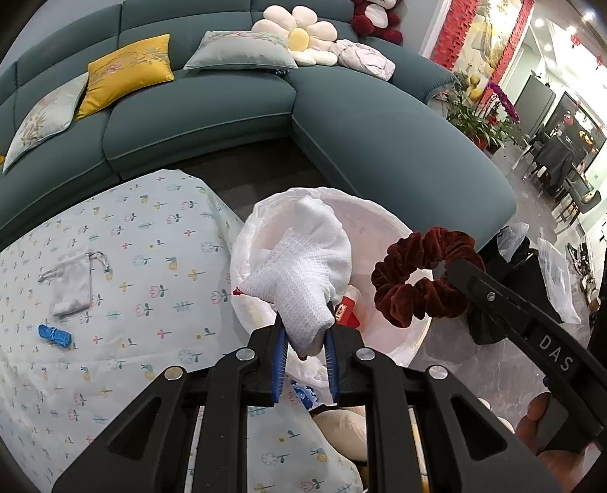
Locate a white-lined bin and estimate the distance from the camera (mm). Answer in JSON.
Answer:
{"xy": [386, 216], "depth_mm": 327}

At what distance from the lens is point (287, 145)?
44.65 inches

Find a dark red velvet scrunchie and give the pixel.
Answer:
(417, 278)

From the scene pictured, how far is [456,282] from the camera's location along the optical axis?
0.124 metres

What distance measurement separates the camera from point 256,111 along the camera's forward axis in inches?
28.01

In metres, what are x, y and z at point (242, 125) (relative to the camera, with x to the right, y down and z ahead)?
(-0.210, -0.415, 0.727)

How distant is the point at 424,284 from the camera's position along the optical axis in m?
0.152

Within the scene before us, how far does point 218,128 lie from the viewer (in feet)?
2.253

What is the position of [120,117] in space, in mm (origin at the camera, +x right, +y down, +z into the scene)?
(-599, -422, 520)

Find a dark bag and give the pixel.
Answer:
(514, 262)

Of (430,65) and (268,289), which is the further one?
(430,65)

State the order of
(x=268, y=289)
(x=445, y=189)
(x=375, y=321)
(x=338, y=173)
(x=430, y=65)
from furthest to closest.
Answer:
(x=430, y=65) > (x=338, y=173) > (x=445, y=189) > (x=375, y=321) > (x=268, y=289)

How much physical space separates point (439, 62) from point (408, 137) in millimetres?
1321

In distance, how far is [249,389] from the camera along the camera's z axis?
0.216ft

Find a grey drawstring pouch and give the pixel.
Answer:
[73, 284]

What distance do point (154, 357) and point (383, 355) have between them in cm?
23.6

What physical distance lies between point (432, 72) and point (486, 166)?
733mm

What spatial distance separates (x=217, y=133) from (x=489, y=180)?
0.949 m

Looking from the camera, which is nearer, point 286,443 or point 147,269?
point 286,443

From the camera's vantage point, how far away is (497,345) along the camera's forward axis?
742 mm

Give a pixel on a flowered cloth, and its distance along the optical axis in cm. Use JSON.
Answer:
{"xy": [141, 228], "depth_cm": 27.8}

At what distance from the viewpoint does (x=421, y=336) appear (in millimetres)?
237

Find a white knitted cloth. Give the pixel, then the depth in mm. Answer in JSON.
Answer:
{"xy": [304, 270], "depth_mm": 108}
